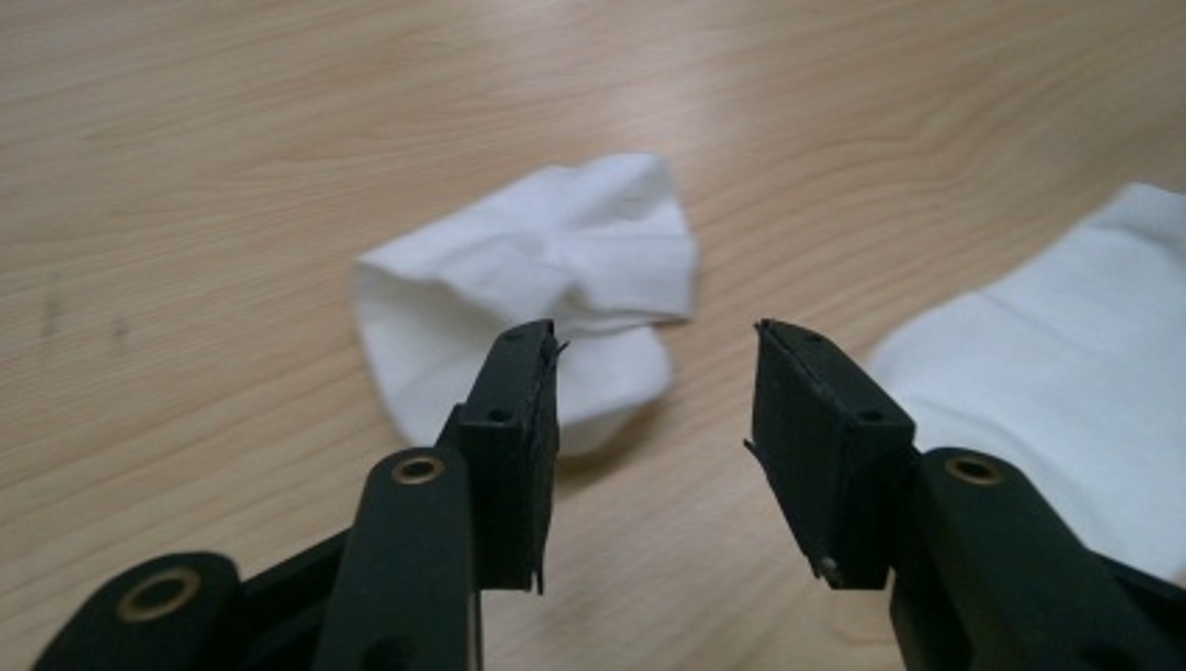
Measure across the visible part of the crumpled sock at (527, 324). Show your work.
Physical size ≈ 10.0 cm
Edges: (378, 383), (694, 260)
Size in pixels = √((694 − 378)² + (383 − 260)²) = 339 px
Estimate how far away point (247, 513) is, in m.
0.156
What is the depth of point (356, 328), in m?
0.190
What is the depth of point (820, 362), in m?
0.087
